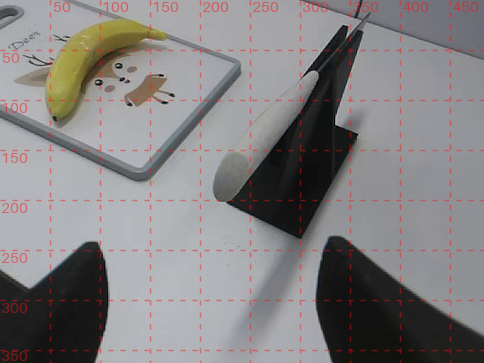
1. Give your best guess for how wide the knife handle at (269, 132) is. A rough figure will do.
20 mm.
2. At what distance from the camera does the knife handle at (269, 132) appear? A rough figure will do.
275 mm.
